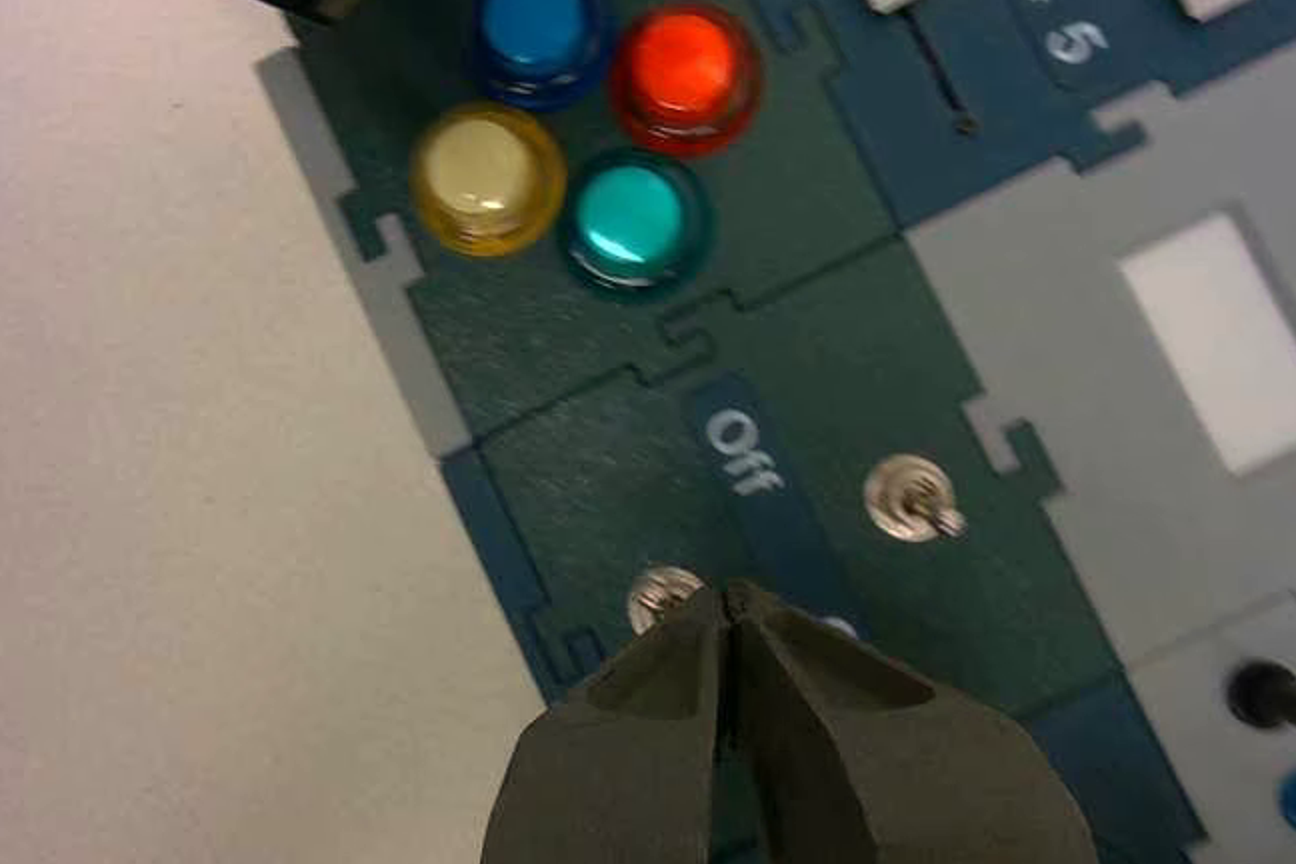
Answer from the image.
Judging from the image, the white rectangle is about 50 millimeters long.
